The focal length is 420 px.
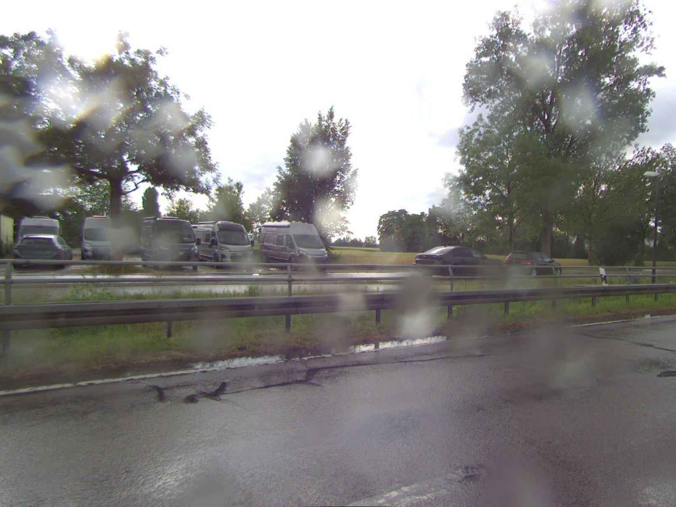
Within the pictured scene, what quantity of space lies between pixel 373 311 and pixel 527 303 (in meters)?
5.47

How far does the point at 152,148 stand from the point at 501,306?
565 inches

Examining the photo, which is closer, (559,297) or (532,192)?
(559,297)

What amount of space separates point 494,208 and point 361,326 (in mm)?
26228

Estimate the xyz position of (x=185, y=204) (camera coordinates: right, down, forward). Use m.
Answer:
(-22.33, -6.86, 62.11)

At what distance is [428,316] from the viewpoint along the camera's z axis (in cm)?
932

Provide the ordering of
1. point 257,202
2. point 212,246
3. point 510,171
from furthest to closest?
point 257,202, point 510,171, point 212,246

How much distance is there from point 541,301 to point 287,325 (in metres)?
7.61

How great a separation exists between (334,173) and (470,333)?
102 ft

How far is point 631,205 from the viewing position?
155 ft

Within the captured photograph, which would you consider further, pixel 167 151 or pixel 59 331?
pixel 167 151

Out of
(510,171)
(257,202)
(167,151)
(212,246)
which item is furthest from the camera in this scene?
(257,202)

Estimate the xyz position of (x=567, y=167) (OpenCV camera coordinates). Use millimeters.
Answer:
(21647, -7816, 38491)

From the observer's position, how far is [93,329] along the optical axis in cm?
705

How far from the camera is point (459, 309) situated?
31.5ft

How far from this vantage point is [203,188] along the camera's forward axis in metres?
21.0

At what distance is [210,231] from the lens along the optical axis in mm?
23932

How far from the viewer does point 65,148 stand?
17.5m

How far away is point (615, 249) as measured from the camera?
46523 millimetres

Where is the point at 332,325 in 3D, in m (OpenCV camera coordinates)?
(-0.11, 1.37, 8.27)

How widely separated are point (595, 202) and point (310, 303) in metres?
45.0

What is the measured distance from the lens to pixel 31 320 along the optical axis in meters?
5.48

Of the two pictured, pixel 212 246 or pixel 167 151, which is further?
pixel 212 246
